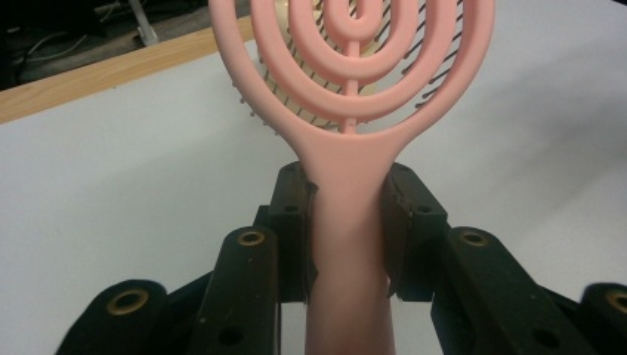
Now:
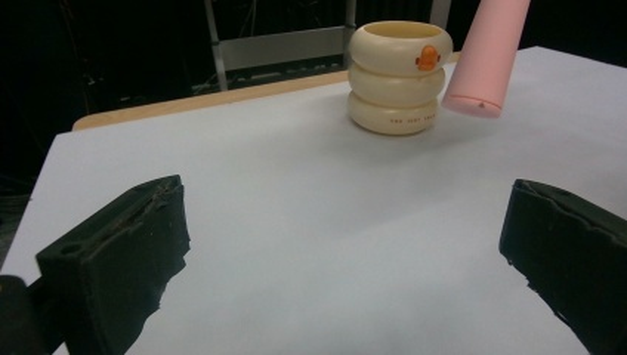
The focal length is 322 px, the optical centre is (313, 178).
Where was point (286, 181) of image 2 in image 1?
[189, 221]
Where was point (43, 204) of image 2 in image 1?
out of view
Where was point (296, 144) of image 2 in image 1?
[202, 154]
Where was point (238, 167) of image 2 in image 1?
[127, 205]
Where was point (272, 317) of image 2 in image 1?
out of view
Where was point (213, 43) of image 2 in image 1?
out of view
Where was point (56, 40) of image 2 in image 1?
out of view
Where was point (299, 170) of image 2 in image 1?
[205, 201]
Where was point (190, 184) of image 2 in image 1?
[61, 243]
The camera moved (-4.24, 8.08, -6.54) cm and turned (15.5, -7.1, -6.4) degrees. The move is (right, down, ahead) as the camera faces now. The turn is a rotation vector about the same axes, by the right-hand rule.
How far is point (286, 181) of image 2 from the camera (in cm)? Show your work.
Match in image 1: (189, 221)
Lens distortion: small
Corrected for the turn = (189, 221) rotated by (-15.5, 7.1, 6.4) degrees = (217, 299)
Parallax in y = 299 − 181 = 118 px
Pixels from centre = 299 − 178 = 121 px
Depth = (focal length × move down − pixels from centre × move ahead) / parallax = (322 × 8.08 − 121 × (-6.54)) / 118 = (2601.76 − (-791.34)) / 118 = 3393.1 / 118 = 28.8 cm
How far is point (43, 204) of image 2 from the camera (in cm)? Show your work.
Match in image 1: out of view, so can't triangulate
Estimated depth ≈ 26.6 cm
